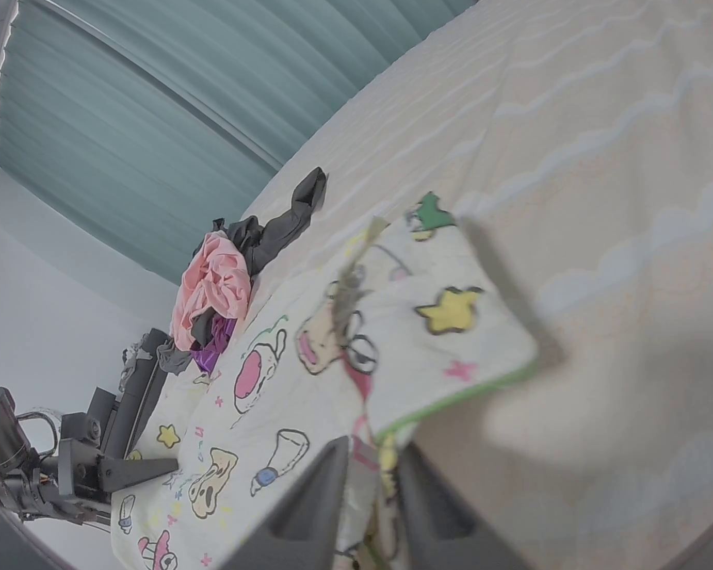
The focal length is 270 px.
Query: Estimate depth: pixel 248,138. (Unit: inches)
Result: Approx. 53.1 inches
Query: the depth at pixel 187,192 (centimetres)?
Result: Approx. 159.6 centimetres
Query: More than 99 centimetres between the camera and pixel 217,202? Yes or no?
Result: Yes
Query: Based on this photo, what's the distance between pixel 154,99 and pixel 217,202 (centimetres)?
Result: Approx. 77.3 centimetres
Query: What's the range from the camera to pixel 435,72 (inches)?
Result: Approx. 14.7 inches
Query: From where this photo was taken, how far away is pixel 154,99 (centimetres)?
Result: Approx. 112.9 centimetres
